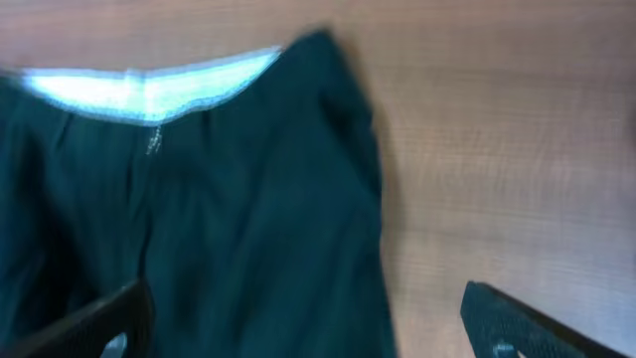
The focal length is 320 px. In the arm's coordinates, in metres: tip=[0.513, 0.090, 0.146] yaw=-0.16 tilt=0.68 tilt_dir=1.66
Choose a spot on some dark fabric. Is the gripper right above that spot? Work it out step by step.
Dark fabric: pixel (235, 215)
Spot straight below the gripper: (356, 270)
Gap right in the image: about -0.102 m
Gap up in the image: about 0.043 m
Image right, in the arm's axes = (cos(yaw), sin(yaw)) = (cos(-0.16), sin(-0.16)) = (0.987, -0.159)
Image up, in the arm's axes = (-sin(yaw), cos(yaw)) = (0.159, 0.987)
Move = gap right * image right + gap up * image up = -0.102 * (0.987, -0.159) + 0.043 * (0.159, 0.987) = (-0.094, 0.059) m
Target = tip + move = (0.513, 0.090) + (-0.094, 0.059) = (0.419, 0.149) m
Length of the move = sqrt((-0.094)^2 + 0.059^2) = 0.111 m
Lined up (within 0.02 m)? 0.111 >= 0.02, so no
